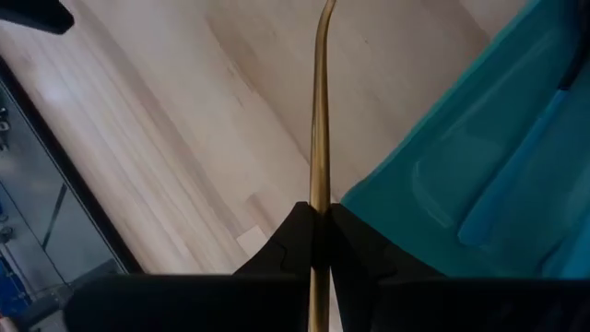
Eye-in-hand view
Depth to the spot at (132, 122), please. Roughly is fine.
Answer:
35 centimeters
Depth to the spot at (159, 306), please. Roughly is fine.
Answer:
3 centimeters
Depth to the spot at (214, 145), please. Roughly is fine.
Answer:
29 centimeters
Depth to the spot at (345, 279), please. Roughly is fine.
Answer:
8 centimeters
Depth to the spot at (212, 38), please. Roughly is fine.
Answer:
25 centimeters
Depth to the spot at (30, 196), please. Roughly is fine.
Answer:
344 centimeters
